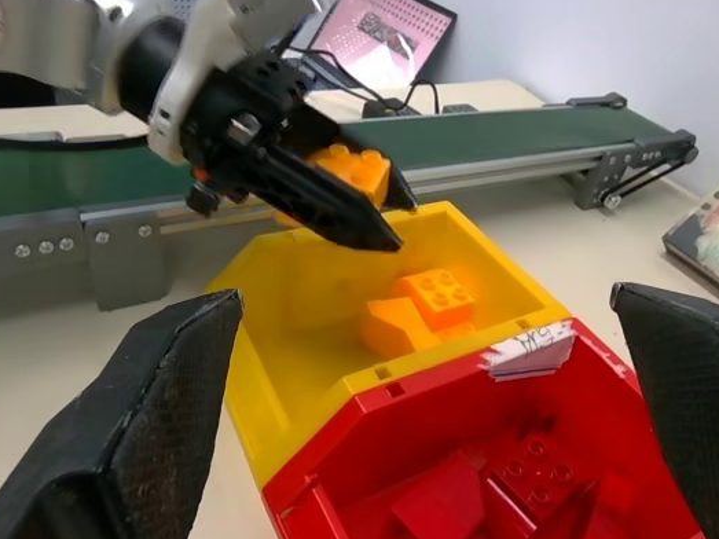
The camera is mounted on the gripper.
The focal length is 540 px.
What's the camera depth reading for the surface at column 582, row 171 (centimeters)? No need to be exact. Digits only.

54

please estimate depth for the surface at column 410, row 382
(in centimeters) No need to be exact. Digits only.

23

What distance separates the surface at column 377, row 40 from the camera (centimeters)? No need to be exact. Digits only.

103

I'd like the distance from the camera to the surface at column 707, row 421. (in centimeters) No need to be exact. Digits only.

7

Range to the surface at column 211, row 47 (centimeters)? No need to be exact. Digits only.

22

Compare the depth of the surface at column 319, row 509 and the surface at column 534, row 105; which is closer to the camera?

surface at column 319, row 509

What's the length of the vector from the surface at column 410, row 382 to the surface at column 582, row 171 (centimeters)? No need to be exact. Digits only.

41

